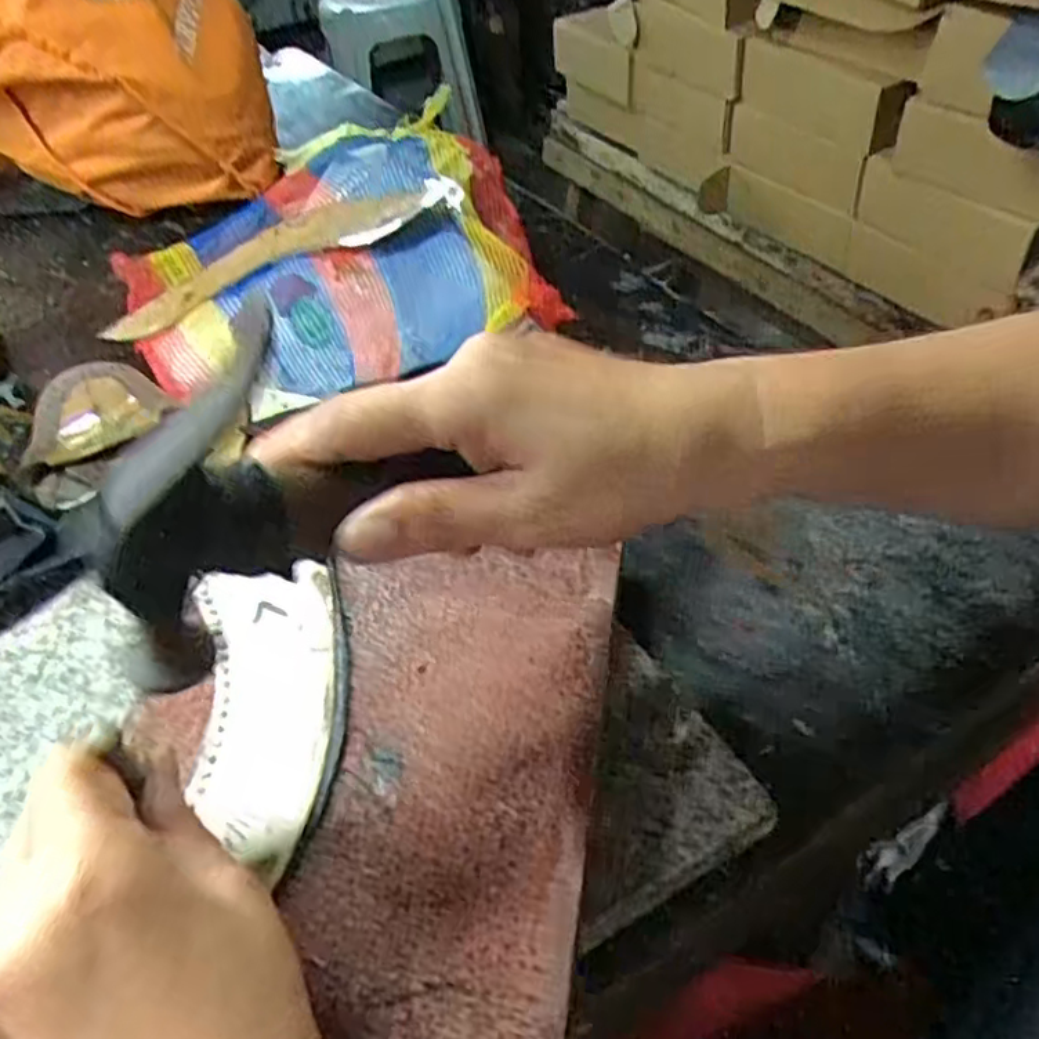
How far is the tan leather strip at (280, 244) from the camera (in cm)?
57.7
